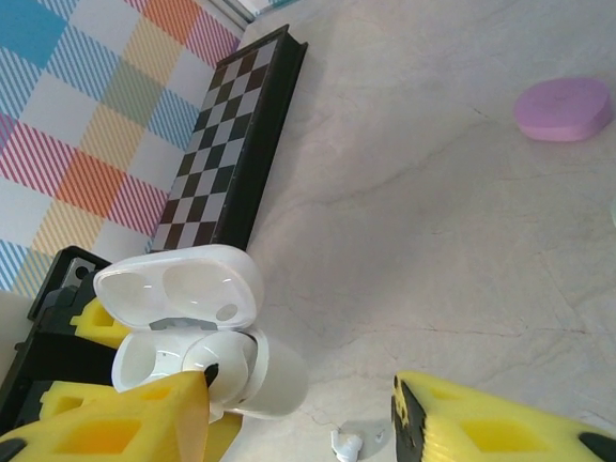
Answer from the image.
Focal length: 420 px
(1) What's the depth to point (358, 224) in cm? Reply in plain English.
Solution: It's about 41.7 cm away.
(2) Tell me how far into the scene point (549, 309) sits, measured from the camera. Measure in cm. Reply in plain English.
Solution: That's 27.7 cm.
(3) Say the depth of point (229, 396). Measure in cm. Reply in plain English.
Solution: Estimated at 9.8 cm.
(4) So how far away from us is point (293, 113) in this picture in cm? Reply in plain English.
Solution: Roughly 57.0 cm.
(5) Can you measure point (293, 113) to point (78, 101) in cm? Reply in plain English.
Solution: I'd say 36.9 cm.
(6) How far from the camera would you say point (78, 101) is in cm? Reply in plain English.
Solution: Maybe 66.6 cm.
